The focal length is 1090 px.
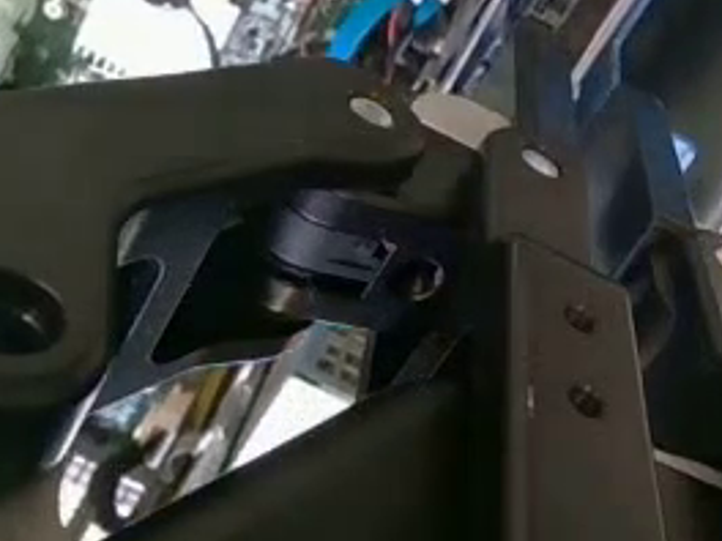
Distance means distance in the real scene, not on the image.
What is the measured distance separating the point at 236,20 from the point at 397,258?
0.283m

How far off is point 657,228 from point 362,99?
0.042 metres

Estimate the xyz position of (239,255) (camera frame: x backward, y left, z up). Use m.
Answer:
(-0.106, 0.011, 0.002)

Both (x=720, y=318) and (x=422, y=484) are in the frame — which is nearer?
(x=422, y=484)

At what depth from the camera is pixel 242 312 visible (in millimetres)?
108

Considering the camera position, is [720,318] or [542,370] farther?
[720,318]

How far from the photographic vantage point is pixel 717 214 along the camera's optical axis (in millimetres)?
236

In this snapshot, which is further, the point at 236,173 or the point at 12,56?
the point at 12,56

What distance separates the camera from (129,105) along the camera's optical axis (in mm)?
96

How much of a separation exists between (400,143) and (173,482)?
1.242 ft

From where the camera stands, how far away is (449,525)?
0.080m

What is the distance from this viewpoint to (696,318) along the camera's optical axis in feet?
0.364

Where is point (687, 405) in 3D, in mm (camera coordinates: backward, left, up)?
(-105, -32, -13)

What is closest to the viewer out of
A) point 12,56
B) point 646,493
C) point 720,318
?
point 646,493

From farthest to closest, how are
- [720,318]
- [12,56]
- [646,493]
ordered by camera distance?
[12,56] > [720,318] > [646,493]

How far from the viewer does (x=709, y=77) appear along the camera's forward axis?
0.926 feet

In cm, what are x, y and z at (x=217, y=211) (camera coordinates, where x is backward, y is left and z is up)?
(-9.7, 1.2, 0.5)

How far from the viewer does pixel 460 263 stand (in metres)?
0.109

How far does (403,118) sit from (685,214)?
39 mm

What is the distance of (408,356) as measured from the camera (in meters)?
0.115

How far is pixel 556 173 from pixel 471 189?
0.010m

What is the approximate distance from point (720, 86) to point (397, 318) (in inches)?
7.54

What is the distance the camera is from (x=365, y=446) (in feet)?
0.273
